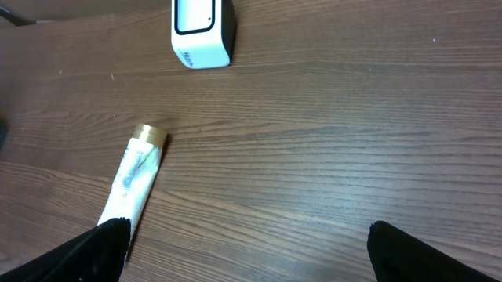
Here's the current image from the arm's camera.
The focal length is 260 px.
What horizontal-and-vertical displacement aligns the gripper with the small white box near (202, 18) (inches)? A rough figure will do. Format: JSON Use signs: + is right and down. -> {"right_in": -3, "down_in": -3}
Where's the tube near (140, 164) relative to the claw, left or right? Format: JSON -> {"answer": "left"}
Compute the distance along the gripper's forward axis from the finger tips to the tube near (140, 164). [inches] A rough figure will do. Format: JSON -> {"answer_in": 10}
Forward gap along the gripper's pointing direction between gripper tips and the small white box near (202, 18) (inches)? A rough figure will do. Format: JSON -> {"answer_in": 14}
